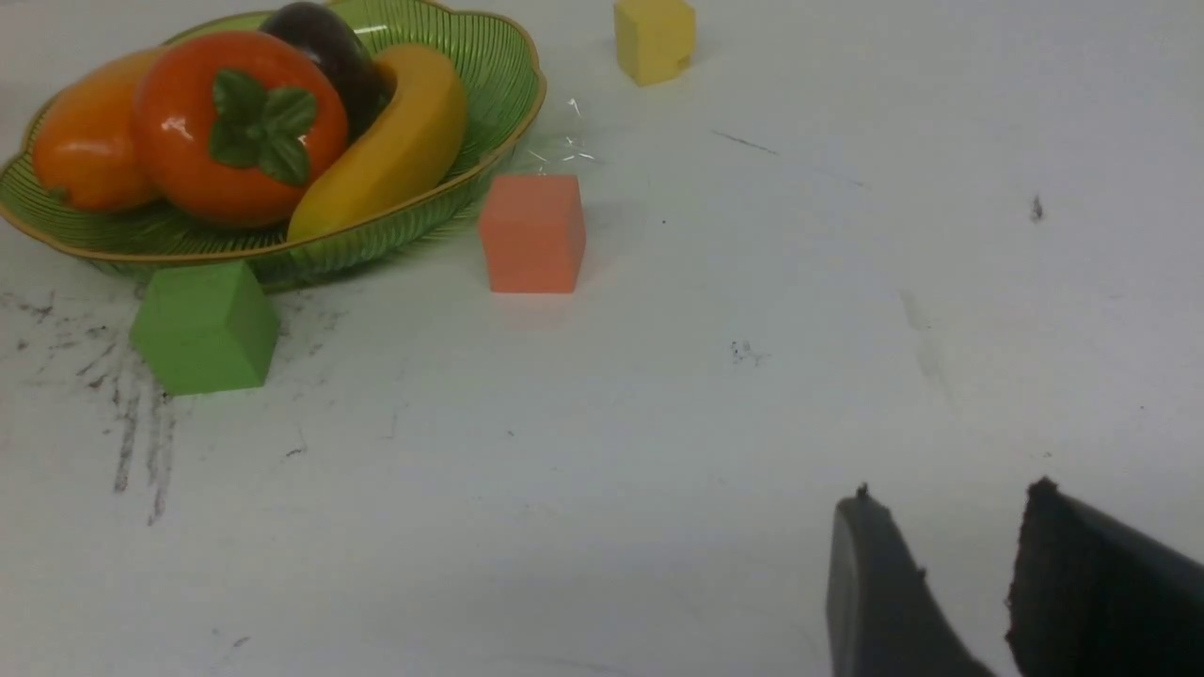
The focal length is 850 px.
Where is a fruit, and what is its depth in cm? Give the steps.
Location: (240, 118)
Endpoints: (170, 200), (297, 50)
Size in the image = √((297 − 170)² + (200 − 50)²) = 197 px
Actual size ≈ 8.3 cm
Depth = focal length × actual size ÷ size in the image = 850 × 8.3 ÷ 197 = 35.8 cm
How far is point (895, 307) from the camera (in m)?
0.328
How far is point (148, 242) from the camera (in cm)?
39.9
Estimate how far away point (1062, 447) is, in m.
0.275
